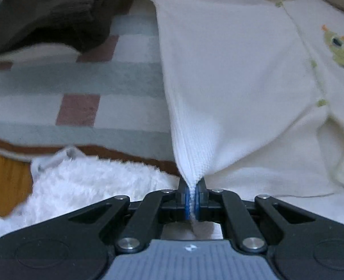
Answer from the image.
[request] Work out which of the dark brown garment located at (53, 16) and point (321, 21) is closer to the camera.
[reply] the dark brown garment located at (53, 16)
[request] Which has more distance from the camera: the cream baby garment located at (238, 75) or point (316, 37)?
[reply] point (316, 37)
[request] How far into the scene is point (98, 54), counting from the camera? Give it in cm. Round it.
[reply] 35 centimeters
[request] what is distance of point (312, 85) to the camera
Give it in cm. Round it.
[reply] 31 centimeters
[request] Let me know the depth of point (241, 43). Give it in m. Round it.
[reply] 0.33 meters
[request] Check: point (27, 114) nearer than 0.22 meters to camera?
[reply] no
